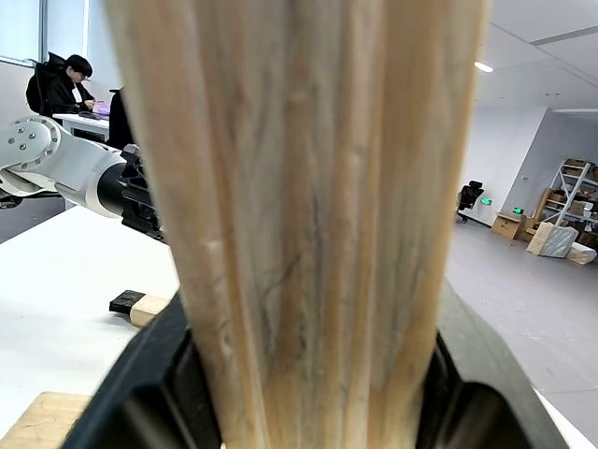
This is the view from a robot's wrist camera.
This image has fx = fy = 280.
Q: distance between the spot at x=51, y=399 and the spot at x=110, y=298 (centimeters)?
Somewhere around 16.9cm.

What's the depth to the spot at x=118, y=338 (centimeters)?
Around 29.6cm.

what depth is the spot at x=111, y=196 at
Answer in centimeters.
It's about 24.5cm away.

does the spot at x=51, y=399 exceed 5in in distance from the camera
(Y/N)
Y.

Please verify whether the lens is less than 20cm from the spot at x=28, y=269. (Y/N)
N.

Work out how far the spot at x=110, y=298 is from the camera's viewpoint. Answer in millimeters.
350mm, roughly.

